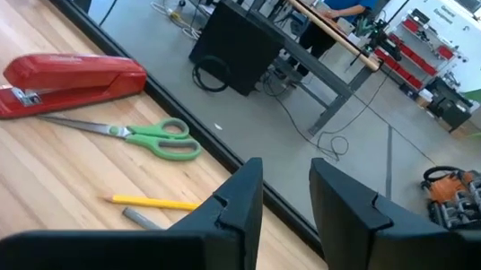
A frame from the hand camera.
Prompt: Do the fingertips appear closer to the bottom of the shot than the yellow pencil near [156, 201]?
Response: No.

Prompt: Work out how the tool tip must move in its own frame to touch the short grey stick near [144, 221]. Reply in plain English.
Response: You'd move 13.2 centimeters left, 14.9 centimeters down and 15.0 centimeters forward.

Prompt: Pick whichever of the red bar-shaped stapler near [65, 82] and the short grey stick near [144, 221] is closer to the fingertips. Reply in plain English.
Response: Go with the short grey stick.

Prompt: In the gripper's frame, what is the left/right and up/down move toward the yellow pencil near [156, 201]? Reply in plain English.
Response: The in-plane displacement from the gripper axis to the yellow pencil near [156, 201] amounts to 12.9 centimeters left and 14.5 centimeters down.

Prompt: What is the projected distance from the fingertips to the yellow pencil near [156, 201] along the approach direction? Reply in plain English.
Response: About 17.7 centimeters, forward only.

